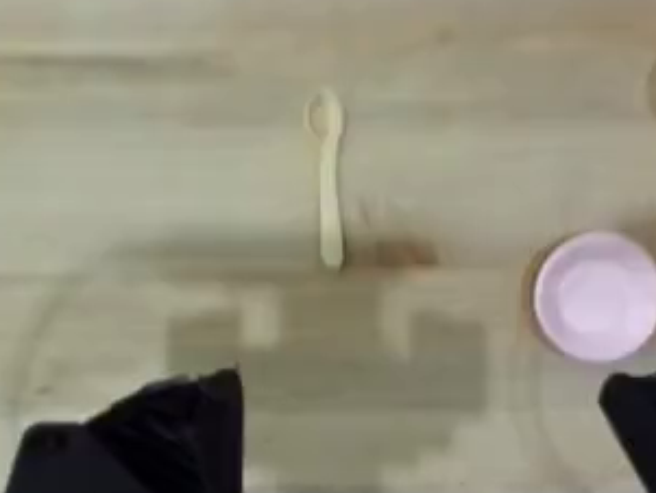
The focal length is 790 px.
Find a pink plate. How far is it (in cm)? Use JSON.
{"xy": [596, 295], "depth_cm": 49.4}
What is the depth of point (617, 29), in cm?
49.7
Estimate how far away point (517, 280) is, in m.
0.498
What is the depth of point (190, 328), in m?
0.494
